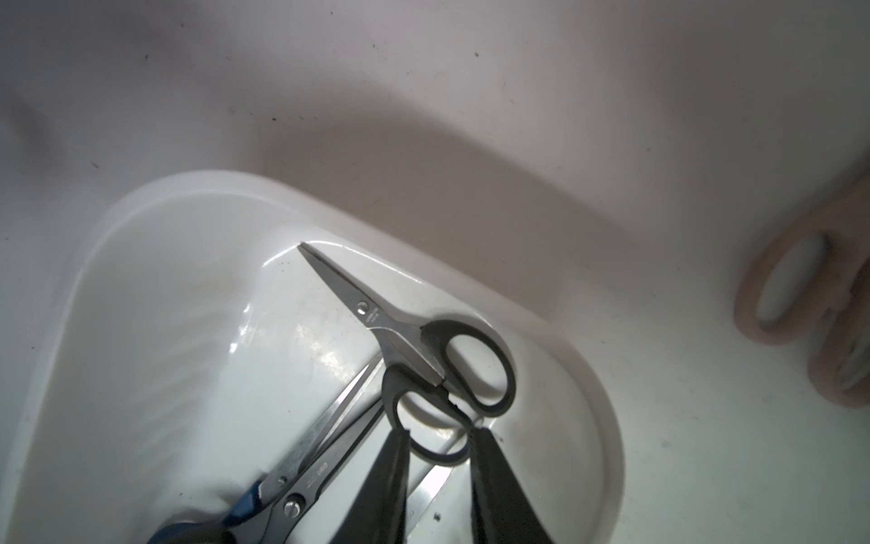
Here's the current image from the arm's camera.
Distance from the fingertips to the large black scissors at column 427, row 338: five centimetres.
